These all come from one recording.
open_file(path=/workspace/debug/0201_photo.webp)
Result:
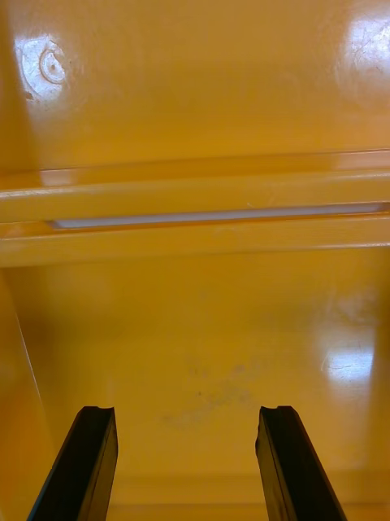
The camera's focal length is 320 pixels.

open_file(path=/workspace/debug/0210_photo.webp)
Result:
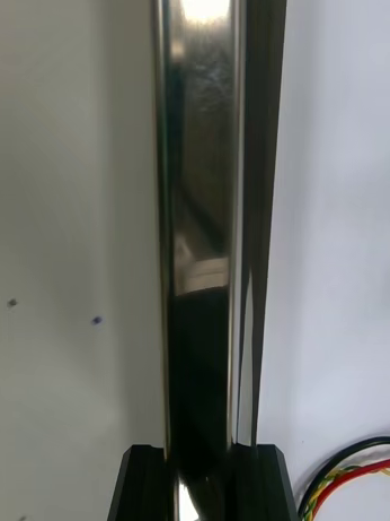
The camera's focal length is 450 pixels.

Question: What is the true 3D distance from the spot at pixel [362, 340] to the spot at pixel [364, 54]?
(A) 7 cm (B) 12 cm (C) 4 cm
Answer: A

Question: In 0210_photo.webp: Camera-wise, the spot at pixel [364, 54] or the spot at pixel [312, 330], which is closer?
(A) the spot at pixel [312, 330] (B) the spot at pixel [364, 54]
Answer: B

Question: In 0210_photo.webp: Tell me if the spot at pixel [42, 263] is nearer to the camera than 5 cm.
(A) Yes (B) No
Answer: B

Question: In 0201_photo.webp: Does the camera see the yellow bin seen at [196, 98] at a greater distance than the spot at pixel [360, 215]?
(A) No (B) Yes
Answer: B

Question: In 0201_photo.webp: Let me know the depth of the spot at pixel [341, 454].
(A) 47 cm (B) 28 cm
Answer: B

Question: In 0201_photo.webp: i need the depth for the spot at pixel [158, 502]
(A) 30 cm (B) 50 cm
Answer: A

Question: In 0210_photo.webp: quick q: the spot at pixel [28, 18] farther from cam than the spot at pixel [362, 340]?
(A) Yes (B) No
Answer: B

